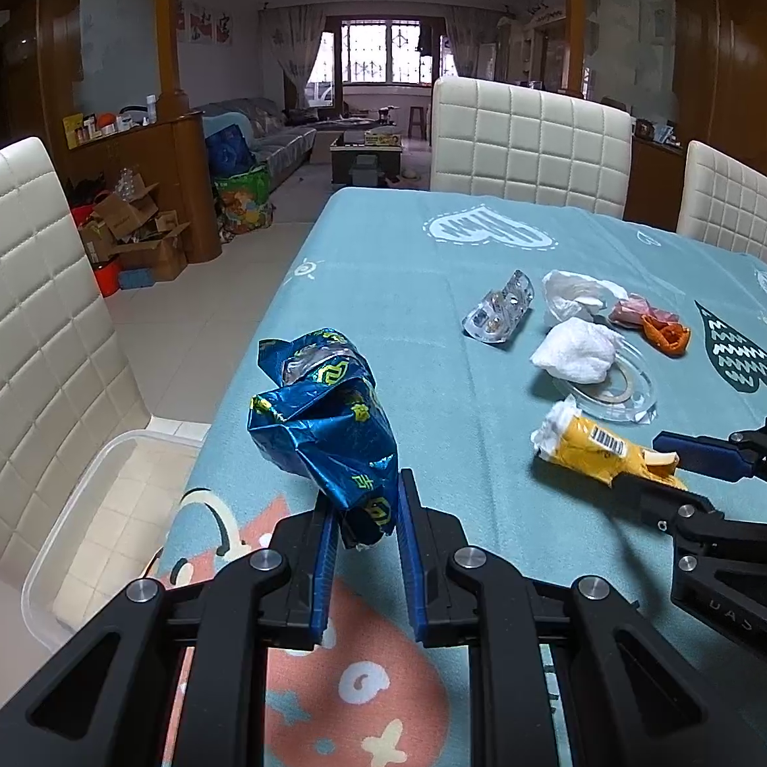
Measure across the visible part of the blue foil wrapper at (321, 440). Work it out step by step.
True span ≈ 3.4 cm
Opposite edges: (268, 459), (386, 418)
Span in pixels = √((386 − 268)² + (459 − 418)²) = 125 px
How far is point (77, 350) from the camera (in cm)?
44.3
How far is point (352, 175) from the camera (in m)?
2.931
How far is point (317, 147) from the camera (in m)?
4.012
